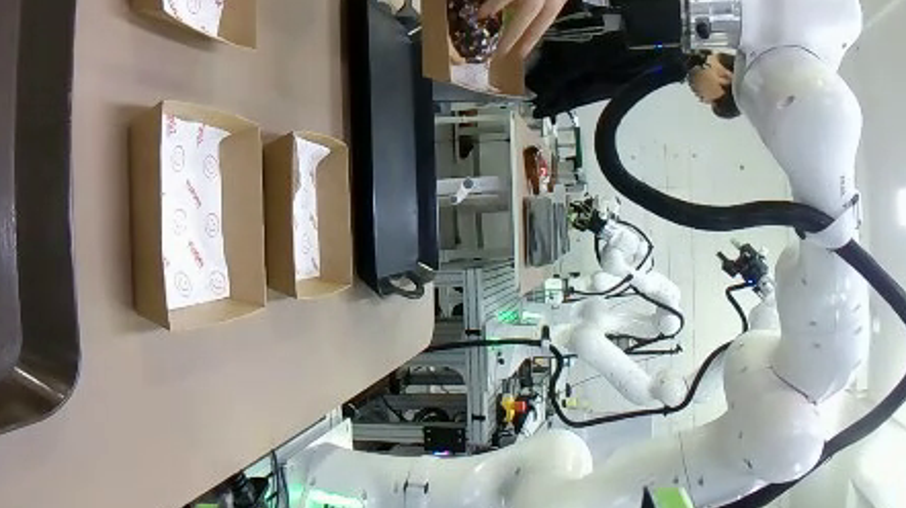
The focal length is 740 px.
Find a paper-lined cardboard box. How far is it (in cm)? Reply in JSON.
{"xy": [230, 222], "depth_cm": 55.9}
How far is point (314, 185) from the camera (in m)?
0.73
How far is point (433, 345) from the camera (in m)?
2.48
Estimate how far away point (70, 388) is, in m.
0.34
